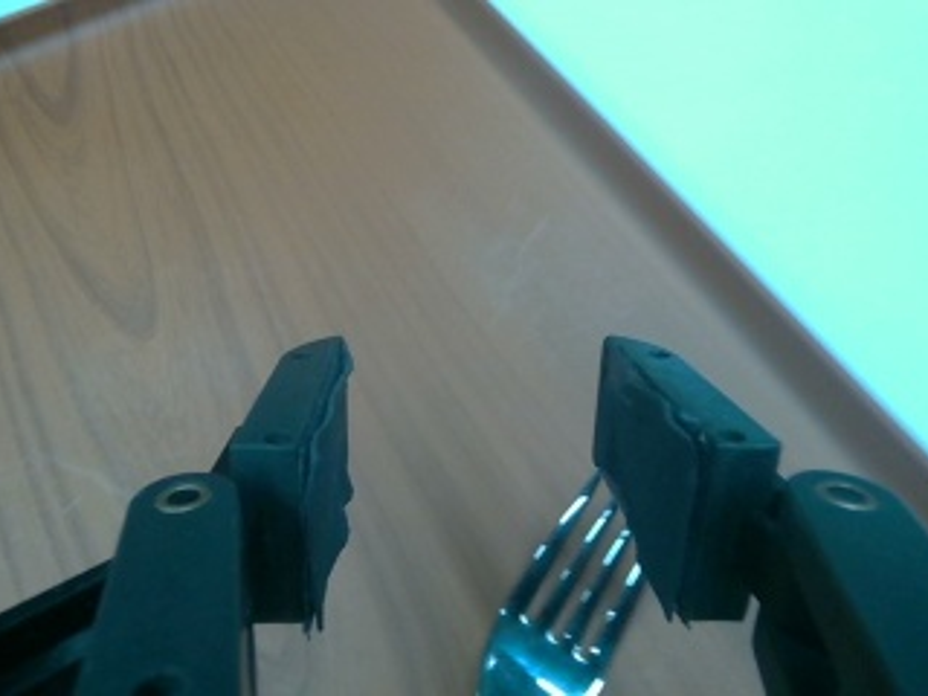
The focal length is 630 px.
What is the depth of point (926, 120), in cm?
19.9
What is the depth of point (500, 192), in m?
0.196
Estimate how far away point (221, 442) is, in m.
0.165
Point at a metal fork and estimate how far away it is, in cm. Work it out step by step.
Location: (546, 659)
Edge pixels: (522, 577), (627, 618)
Span in the image = √((627 − 522)² + (618 − 577)²) = 113 px
Physical span ≈ 2.5 cm
Distance = focal length × physical span ÷ span in the image = 630 × 2.5 ÷ 113 = 13.9 cm
